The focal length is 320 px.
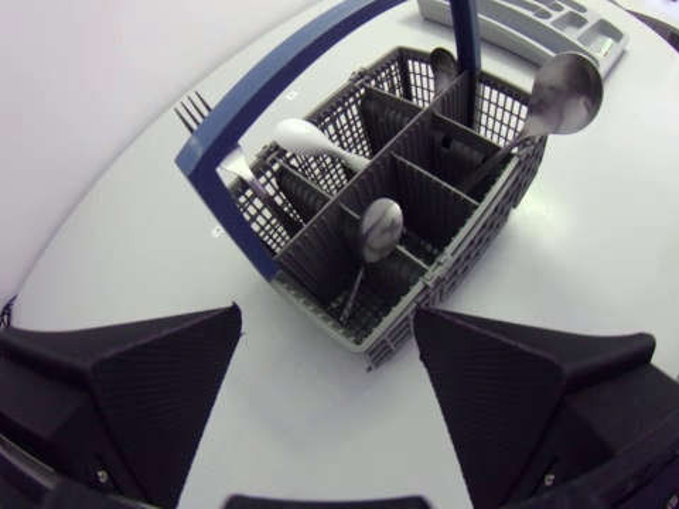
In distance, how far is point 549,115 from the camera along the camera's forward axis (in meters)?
0.143

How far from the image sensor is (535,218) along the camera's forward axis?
269 mm

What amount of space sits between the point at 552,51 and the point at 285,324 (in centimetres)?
54.9

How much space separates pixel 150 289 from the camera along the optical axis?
1.157ft

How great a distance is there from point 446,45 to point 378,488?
571mm

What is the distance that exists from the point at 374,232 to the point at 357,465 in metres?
0.193

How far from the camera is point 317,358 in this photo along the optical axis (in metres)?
0.272

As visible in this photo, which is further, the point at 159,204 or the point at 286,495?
the point at 159,204

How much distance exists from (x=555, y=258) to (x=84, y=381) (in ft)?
1.055

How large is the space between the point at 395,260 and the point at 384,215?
30 mm

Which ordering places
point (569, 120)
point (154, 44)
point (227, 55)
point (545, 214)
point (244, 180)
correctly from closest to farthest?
point (569, 120), point (244, 180), point (545, 214), point (154, 44), point (227, 55)

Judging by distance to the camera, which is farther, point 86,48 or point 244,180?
point 86,48

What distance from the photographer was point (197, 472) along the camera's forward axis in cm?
24.5

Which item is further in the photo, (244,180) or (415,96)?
(415,96)

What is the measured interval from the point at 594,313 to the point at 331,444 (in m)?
0.257

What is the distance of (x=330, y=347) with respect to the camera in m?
0.273

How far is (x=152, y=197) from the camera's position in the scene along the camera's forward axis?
1.398ft

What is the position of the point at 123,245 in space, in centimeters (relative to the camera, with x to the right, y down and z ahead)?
(-32.1, -0.8, 40.1)

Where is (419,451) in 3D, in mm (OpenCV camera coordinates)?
(65, 160, 218)

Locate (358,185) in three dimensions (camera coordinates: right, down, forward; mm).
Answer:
(12, -43, 198)

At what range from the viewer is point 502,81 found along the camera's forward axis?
0.655 feet

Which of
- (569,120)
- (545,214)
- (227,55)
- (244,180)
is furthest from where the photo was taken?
(227,55)

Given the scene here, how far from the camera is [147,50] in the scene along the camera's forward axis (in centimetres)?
43.8
